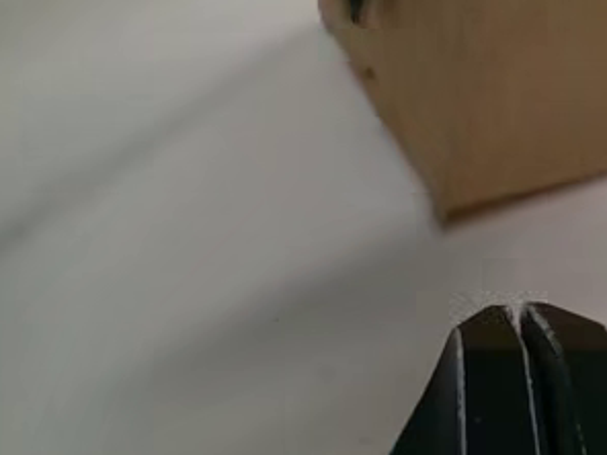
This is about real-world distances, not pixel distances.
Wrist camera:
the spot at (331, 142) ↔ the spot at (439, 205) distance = 0.04 m
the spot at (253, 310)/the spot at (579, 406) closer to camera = the spot at (579, 406)
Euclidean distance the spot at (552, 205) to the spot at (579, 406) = 0.15 m
